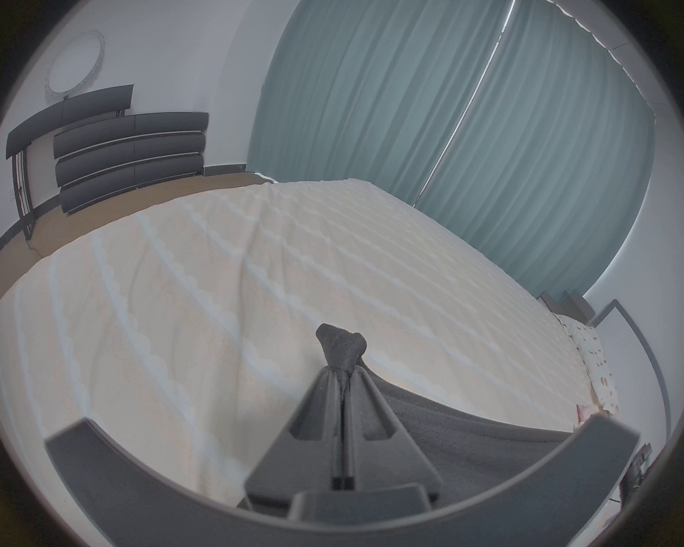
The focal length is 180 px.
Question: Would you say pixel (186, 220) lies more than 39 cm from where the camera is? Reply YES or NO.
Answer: NO

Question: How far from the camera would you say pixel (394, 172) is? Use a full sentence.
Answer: Pixel (394, 172) is at a depth of 117.8 cm.

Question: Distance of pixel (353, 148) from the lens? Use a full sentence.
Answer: Measured from the camera, pixel (353, 148) is 121.6 cm away.

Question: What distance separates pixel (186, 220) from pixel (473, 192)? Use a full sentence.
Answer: As the crow flies, pixel (186, 220) to pixel (473, 192) is 142.9 cm.

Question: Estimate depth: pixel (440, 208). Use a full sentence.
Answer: In camera coordinates, pixel (440, 208) has a depth of 115.4 cm.

